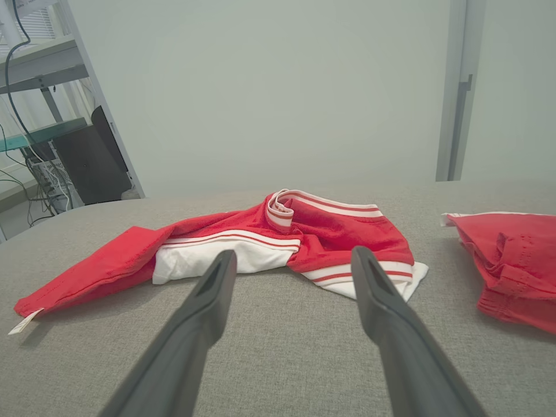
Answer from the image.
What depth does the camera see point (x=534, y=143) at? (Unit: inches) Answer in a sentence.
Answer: In camera coordinates, point (x=534, y=143) has a depth of 26.2 in.
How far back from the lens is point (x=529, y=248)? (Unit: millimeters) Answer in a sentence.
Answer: The camera is separated from point (x=529, y=248) by 192 mm.
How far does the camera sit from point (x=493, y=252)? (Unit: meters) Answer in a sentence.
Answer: From the lens, point (x=493, y=252) is about 0.211 m away.
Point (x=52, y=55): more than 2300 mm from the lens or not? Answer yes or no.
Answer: No
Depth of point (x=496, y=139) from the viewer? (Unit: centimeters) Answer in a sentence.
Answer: Point (x=496, y=139) is at a depth of 68.6 cm.
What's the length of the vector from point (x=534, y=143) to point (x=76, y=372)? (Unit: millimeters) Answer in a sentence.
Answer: Point (x=534, y=143) and point (x=76, y=372) are 957 mm apart.
